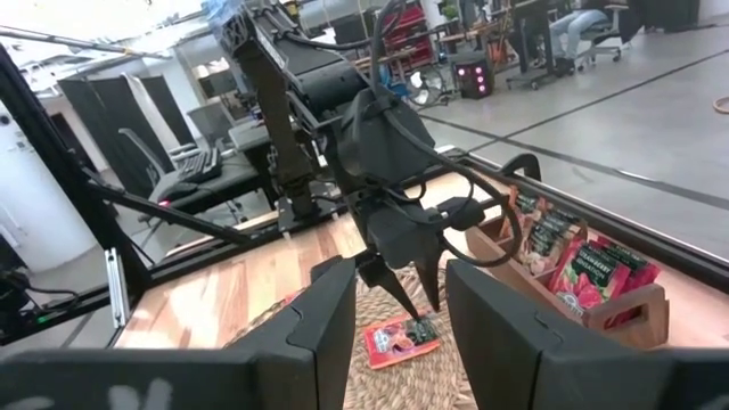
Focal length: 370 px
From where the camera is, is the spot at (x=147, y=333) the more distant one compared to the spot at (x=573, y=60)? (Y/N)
N
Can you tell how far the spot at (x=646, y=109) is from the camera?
3.01m
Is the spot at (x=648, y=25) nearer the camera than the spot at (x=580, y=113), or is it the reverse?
the spot at (x=580, y=113)
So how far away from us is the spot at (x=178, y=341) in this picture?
0.55m
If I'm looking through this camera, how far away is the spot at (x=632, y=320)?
0.31m
